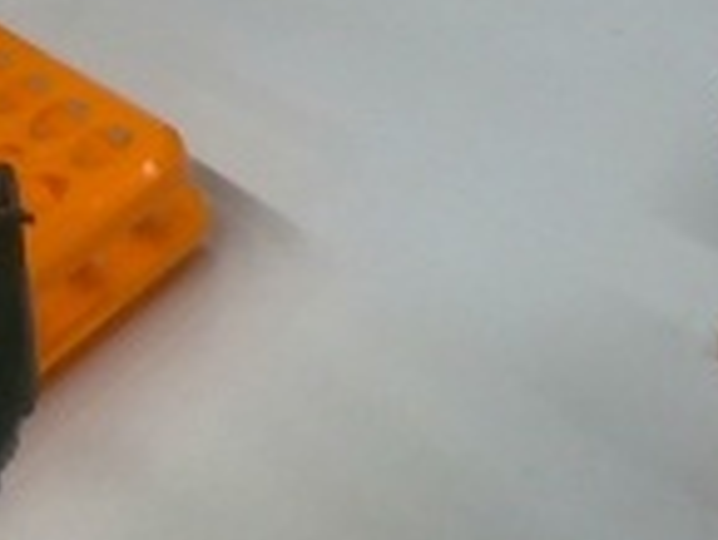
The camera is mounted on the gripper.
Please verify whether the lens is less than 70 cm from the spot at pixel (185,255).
yep

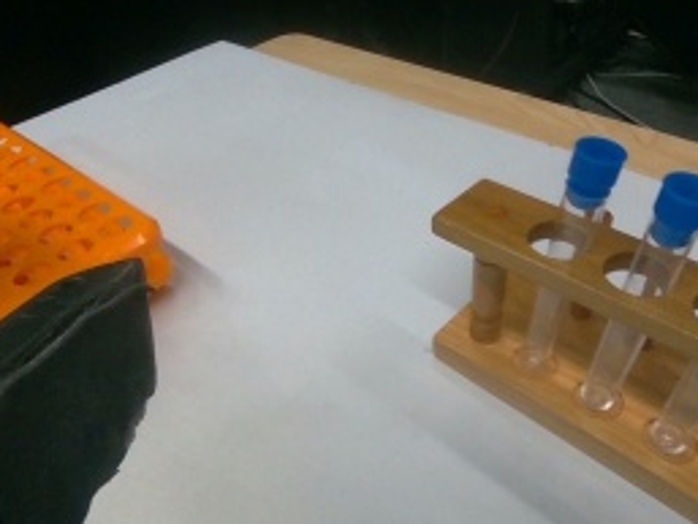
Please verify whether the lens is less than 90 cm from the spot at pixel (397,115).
yep

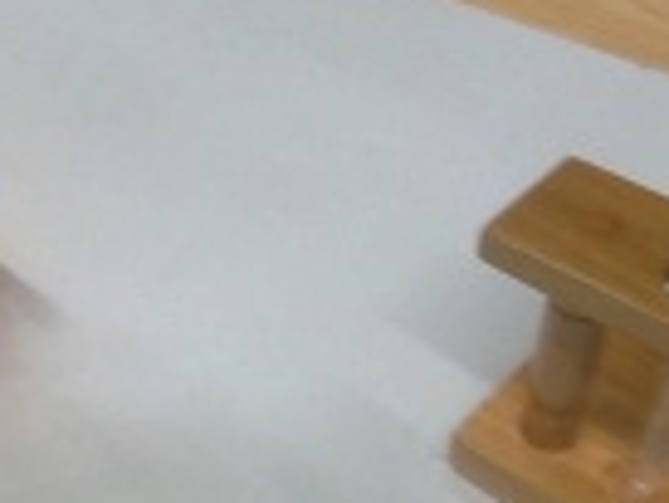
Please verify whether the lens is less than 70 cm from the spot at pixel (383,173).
yep

